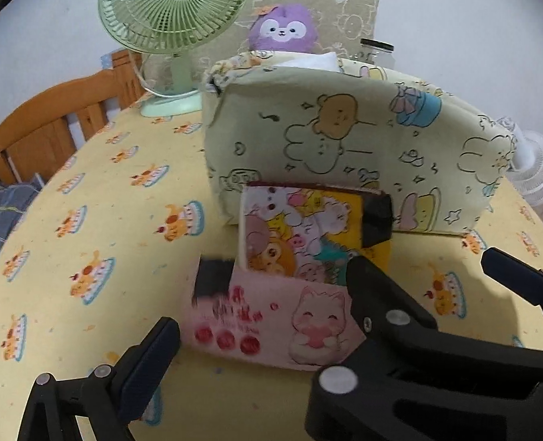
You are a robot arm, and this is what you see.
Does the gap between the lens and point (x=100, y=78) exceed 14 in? yes
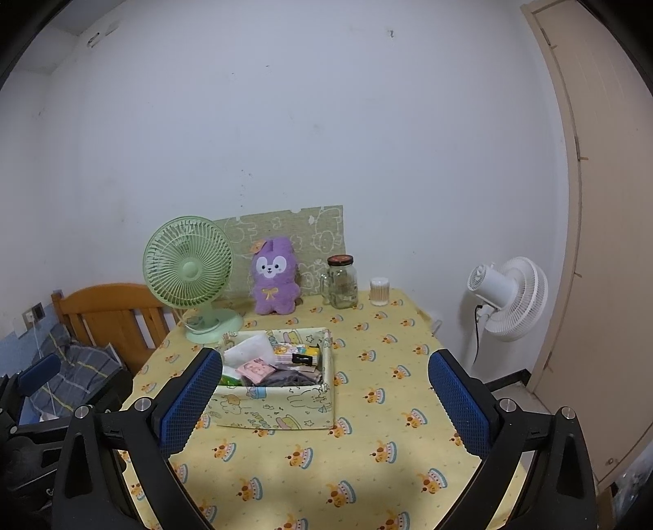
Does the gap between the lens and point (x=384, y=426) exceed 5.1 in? yes
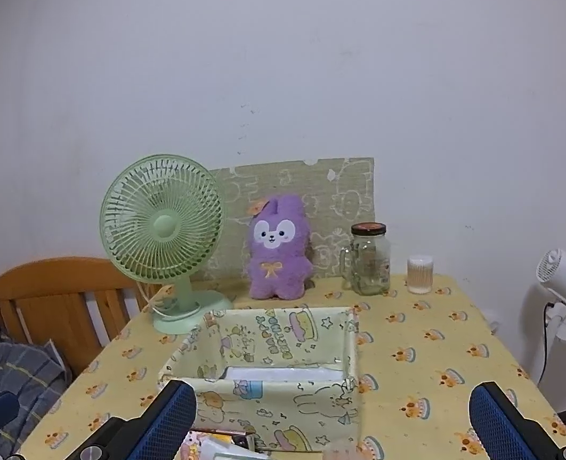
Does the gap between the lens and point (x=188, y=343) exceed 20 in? no
